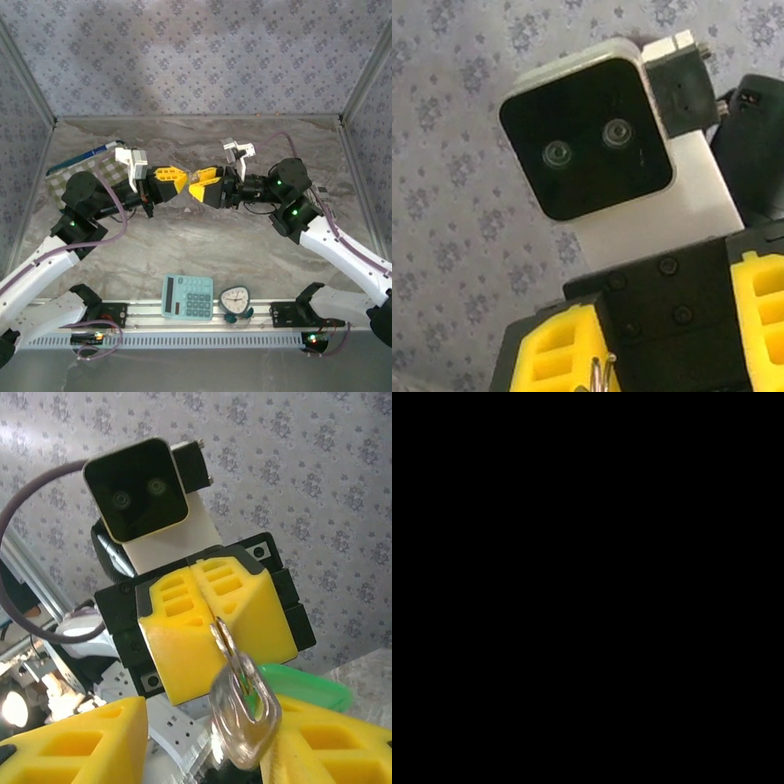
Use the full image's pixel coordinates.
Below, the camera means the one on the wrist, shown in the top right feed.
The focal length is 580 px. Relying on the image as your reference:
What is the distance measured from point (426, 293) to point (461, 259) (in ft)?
0.27

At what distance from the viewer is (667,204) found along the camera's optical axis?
175 millimetres

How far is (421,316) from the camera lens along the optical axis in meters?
0.86

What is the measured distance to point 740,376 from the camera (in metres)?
0.17

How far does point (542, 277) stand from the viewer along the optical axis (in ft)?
2.62

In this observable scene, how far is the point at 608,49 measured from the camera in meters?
0.16

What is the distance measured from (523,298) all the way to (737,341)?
666 millimetres

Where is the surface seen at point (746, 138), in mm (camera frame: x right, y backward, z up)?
(65, -237, 23)

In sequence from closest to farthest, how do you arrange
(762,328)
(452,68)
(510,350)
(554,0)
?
(762,328), (510,350), (554,0), (452,68)

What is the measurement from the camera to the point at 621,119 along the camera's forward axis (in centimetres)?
16.4

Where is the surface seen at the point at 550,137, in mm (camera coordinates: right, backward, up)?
(-11, -167, 17)

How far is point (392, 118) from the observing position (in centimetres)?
81.4

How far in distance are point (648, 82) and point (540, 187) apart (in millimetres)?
44

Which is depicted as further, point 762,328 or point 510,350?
point 510,350

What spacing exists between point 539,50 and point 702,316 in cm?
62.6

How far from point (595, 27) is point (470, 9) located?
168mm

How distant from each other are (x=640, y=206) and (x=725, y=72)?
1.839 ft

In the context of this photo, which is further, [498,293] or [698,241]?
[498,293]

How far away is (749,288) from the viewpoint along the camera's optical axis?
134mm

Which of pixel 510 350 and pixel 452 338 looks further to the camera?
pixel 452 338

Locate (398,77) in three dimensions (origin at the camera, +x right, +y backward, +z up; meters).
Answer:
(-0.261, -0.801, 0.163)

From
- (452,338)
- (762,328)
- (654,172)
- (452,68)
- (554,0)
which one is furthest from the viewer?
(452,338)

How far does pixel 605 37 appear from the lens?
2.371 feet
